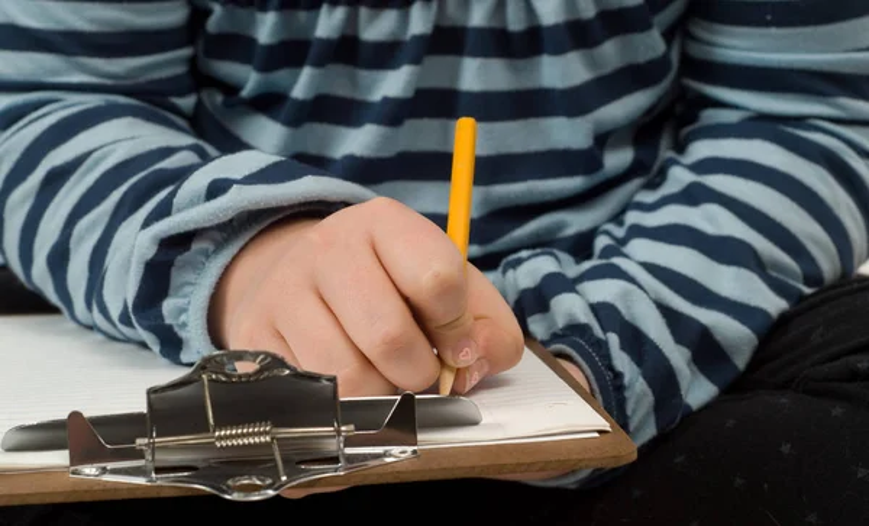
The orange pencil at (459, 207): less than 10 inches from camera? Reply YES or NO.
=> NO.
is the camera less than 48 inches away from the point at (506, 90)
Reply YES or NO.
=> YES.
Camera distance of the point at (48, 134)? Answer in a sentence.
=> The depth is 27.4 inches.
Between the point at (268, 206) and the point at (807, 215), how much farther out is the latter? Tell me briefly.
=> Close to 5.2 inches.
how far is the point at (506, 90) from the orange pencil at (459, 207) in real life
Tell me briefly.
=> Roughly 7.9 inches in a straight line.
